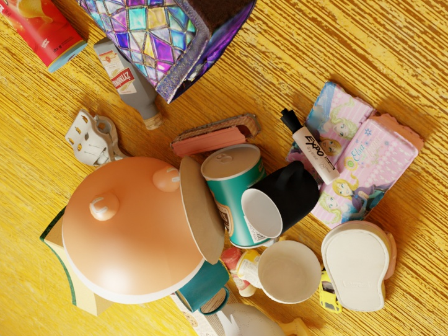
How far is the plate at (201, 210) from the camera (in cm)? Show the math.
Opposite edges: (181, 160), (219, 257)
True size ~ 17.6 cm
Size in pixels = sqrt((219 - 181)**2 + (257 - 160)**2) = 104 px
Focal length ~ 570 px
Distance = focal length * true size / size in pixels = 570 * 17.6 / 104 = 96.5 cm
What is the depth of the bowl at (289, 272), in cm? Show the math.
Opposite edges: (257, 271), (321, 271)
True size ~ 11.6 cm
Size in pixels = 321 - 257 = 64 px
Distance = focal length * true size / size in pixels = 570 * 11.6 / 64 = 103.3 cm
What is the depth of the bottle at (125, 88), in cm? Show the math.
Opposite edges: (94, 44), (162, 124)
True size ~ 17.4 cm
Size in pixels = sqrt((162 - 94)**2 + (124 - 44)**2) = 105 px
Distance = focal length * true size / size in pixels = 570 * 17.4 / 105 = 94.5 cm
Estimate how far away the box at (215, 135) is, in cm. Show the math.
Opposite edges: (170, 146), (259, 124)
True size ~ 15.1 cm
Size in pixels = sqrt((259 - 170)**2 + (146 - 124)**2) = 92 px
Distance = focal length * true size / size in pixels = 570 * 15.1 / 92 = 93.6 cm
